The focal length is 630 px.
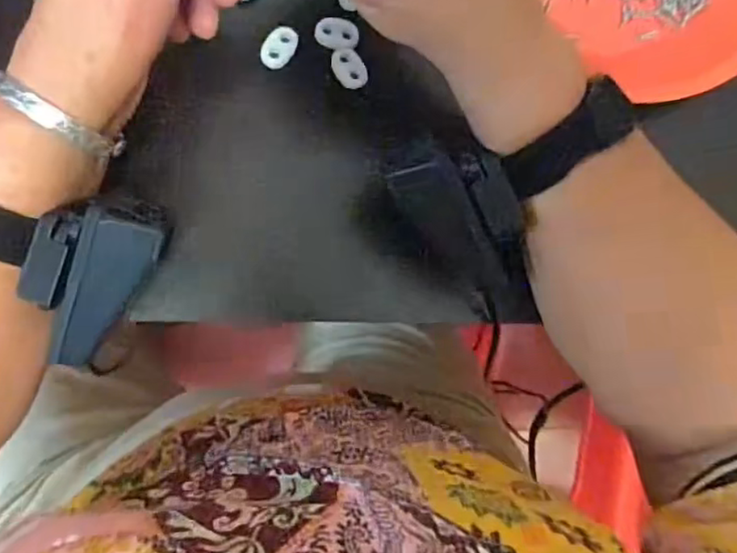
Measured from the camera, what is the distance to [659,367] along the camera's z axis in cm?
29.5

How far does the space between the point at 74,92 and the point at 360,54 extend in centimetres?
15.5

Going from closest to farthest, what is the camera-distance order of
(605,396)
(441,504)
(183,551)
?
(183,551)
(441,504)
(605,396)

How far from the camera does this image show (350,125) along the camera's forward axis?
1.084ft

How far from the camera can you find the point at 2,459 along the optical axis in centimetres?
45.1

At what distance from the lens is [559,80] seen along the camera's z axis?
247mm

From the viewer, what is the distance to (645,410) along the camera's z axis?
297 mm

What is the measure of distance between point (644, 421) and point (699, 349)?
0.039 m

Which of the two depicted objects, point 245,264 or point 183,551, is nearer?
point 183,551

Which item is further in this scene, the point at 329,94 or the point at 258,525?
the point at 329,94

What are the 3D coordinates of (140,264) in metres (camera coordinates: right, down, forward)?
(-0.087, -0.005, 0.229)

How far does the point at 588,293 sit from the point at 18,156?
249 mm

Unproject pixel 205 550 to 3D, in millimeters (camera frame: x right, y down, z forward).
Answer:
(-58, 94, 222)

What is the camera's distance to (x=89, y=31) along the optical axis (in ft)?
0.663

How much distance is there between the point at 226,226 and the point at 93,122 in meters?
0.126

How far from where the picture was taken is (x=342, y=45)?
31.5cm

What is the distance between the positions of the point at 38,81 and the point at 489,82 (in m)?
0.171

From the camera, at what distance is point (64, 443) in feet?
1.577

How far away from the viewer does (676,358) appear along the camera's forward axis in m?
0.292

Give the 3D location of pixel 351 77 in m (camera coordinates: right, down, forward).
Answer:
(-0.010, -0.103, 0.316)

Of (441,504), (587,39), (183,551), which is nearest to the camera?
(183,551)

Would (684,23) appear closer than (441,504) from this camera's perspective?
No

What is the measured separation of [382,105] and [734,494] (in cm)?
21.8
